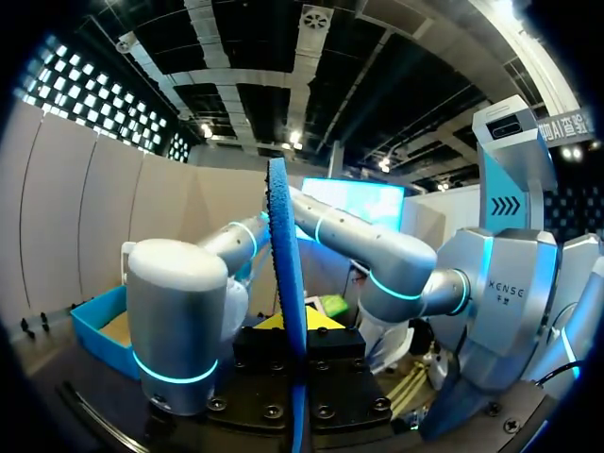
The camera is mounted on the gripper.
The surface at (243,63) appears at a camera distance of 455.2 cm.
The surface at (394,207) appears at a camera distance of 166.4 cm.
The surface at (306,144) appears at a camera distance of 923.2 cm.
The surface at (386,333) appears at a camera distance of 88.0 cm.
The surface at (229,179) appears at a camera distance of 241.9 cm.
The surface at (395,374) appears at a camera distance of 149.8 cm.
